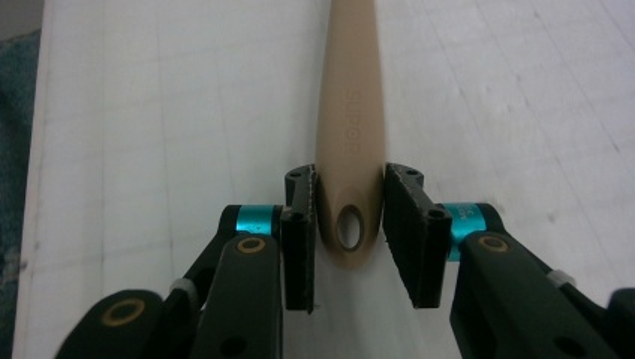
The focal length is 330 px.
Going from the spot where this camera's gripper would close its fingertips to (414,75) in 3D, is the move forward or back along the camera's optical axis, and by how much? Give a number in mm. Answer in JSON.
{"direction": "forward", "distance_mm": 19}

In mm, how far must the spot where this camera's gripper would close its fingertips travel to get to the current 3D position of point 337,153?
22

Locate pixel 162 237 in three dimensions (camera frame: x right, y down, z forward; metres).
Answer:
(-0.053, 0.020, 0.111)

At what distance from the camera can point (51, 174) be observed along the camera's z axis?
11.9 cm

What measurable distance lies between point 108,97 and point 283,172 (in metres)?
0.078

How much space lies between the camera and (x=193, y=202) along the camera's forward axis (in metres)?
0.115

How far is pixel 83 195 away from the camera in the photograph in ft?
0.381

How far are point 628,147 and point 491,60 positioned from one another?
0.193ft

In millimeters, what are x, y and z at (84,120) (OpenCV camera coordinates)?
(-91, -23, 126)

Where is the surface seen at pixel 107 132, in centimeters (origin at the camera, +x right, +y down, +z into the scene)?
(-8.1, -1.8, 12.4)

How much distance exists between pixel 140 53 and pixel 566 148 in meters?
0.174

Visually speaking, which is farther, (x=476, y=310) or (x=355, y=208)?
(x=355, y=208)

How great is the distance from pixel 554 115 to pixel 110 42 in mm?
185

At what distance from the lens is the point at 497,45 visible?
13.7 centimetres

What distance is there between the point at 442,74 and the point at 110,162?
0.134 m

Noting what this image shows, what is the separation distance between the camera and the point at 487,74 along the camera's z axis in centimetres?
13.2

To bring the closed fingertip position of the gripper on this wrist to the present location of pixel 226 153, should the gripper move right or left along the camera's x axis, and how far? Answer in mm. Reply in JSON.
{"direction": "left", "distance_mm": 42}

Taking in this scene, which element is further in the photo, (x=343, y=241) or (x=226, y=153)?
(x=226, y=153)

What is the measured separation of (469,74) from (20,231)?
17.7 centimetres

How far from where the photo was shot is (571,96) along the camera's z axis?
12.8 cm

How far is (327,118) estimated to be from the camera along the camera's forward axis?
0.103 meters

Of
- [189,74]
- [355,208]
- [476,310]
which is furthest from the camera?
[189,74]

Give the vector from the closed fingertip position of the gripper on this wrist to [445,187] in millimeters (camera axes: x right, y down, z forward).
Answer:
(37, -3, 4)

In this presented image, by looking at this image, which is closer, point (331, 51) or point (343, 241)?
point (343, 241)

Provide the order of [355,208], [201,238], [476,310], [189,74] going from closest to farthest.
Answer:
1. [476,310]
2. [355,208]
3. [201,238]
4. [189,74]

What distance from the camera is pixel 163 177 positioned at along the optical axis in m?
0.118

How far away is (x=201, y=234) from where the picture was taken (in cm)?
11.1
